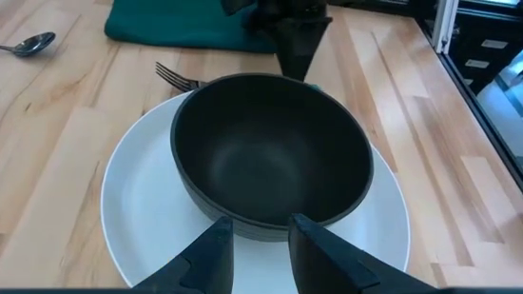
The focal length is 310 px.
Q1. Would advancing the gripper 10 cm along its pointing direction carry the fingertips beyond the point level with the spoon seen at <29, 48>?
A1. no

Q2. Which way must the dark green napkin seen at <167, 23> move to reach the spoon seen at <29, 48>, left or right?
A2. left

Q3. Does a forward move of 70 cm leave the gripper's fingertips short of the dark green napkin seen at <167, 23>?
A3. no

